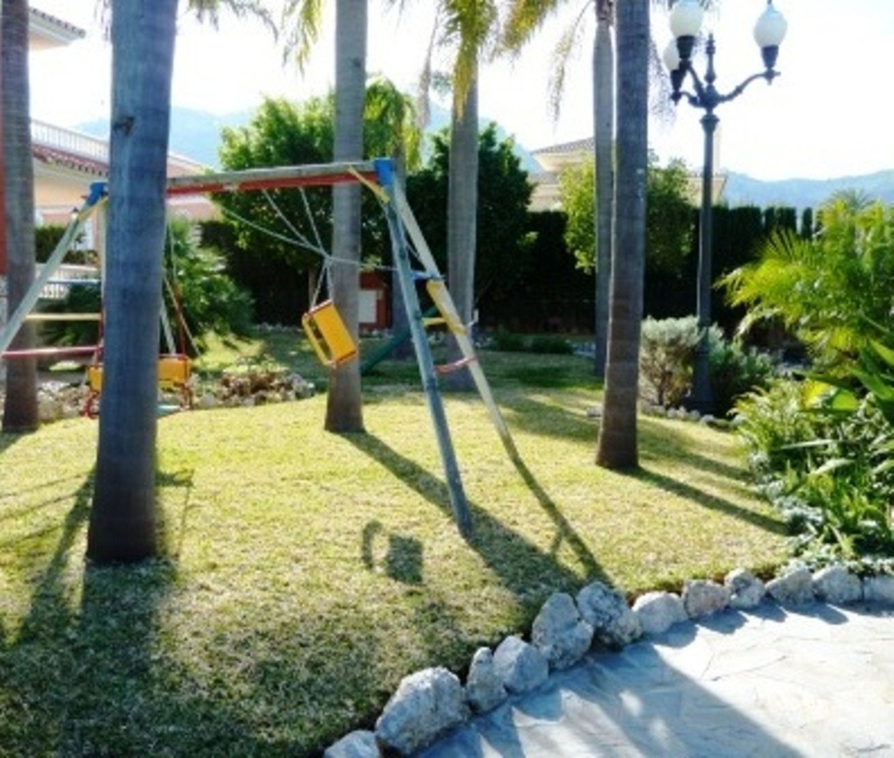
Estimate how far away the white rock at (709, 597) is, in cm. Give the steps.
Edges: (682, 596), (729, 596)
Real size ≈ 23.6 cm
Apparent size = 729 − 682 = 47 px
Focal length ≈ 880 px
Depth = focal length × real size ÷ apparent size = 880 × 23.6 ÷ 47 = 441.9 cm
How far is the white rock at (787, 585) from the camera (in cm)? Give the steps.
Edges: (765, 587), (813, 587)
Real size ≈ 25.2 cm
Apparent size = 813 − 765 = 48 px
Depth = focal length × real size ÷ apparent size = 880 × 25.2 ÷ 48 = 462.0 cm
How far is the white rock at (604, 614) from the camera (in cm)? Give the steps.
Edges: (588, 584), (627, 644)
Real size ≈ 32.7 cm
Apparent size = √((627 − 588)² + (644 − 584)²) = 72 px
Depth = focal length × real size ÷ apparent size = 880 × 32.7 ÷ 72 = 399.7 cm
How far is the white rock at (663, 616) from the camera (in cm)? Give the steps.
Edges: (637, 620), (683, 601)
Real size ≈ 23.5 cm
Apparent size = √((683 − 637)² + (620 − 601)²) = 50 px
Depth = focal length × real size ÷ apparent size = 880 × 23.5 ÷ 50 = 413.6 cm
